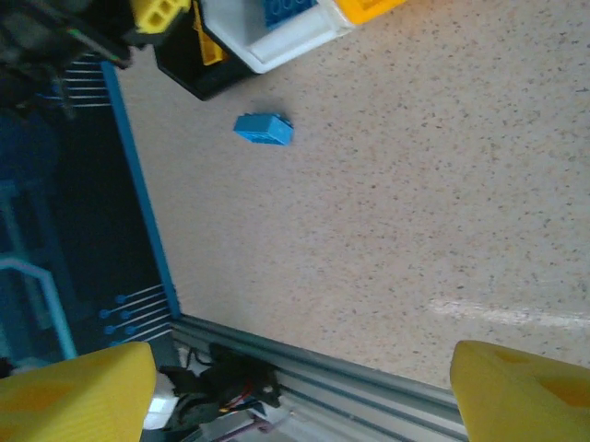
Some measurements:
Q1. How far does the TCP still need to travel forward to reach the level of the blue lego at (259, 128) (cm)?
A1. Estimated 31 cm.

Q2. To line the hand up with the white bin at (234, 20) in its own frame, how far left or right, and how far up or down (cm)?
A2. Shift 6 cm to the left and 9 cm up.

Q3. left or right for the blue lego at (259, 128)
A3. Left, as far as I can tell.

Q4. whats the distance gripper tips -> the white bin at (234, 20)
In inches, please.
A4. Close to 13 in.

